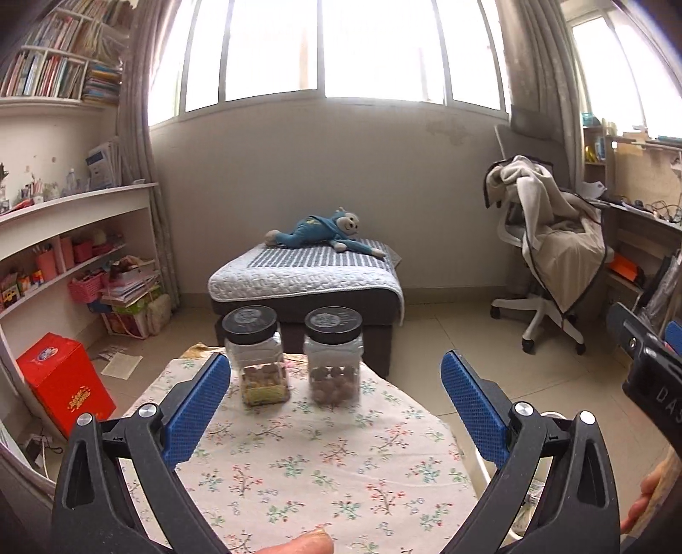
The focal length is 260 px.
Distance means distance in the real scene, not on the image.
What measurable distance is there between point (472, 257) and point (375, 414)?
118.3cm

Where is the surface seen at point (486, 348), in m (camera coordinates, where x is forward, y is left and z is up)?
(0.967, -0.647, -0.283)

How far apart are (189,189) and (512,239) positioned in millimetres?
1612

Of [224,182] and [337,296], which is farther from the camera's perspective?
[224,182]

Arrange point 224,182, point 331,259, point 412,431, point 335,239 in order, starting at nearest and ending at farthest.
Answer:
1. point 412,431
2. point 331,259
3. point 335,239
4. point 224,182

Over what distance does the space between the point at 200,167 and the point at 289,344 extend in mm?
1018

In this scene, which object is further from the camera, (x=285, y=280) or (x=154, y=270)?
(x=154, y=270)

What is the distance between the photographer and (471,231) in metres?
1.253

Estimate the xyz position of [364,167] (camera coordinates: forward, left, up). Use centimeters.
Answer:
(115.0, -13.6, 53.8)

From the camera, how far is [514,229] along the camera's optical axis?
39.28 inches

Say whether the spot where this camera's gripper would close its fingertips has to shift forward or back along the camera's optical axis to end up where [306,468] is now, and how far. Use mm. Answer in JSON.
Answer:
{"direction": "forward", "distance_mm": 186}

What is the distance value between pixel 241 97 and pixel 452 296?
61.54 inches

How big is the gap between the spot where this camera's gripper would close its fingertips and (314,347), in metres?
0.282

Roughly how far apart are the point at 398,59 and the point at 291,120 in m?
0.670

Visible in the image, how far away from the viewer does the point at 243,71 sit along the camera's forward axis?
0.982 meters

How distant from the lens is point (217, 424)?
38.0 cm

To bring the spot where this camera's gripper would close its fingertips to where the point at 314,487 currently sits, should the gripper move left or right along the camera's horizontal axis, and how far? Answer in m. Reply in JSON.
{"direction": "left", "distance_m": 0.030}

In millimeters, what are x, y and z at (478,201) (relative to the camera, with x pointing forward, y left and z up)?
(1193, -751, 426)

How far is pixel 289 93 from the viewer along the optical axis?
1013mm

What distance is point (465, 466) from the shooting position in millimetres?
295

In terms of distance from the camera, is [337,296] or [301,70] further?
[301,70]

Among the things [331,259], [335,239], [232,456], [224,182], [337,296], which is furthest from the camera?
[224,182]

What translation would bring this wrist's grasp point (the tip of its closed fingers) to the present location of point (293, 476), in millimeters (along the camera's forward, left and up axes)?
(172, 61, -247)

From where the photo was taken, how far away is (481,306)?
4.298 feet

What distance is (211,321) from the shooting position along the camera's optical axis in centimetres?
124.9

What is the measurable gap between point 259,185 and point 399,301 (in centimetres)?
88.9

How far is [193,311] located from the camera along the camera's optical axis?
1.331 metres
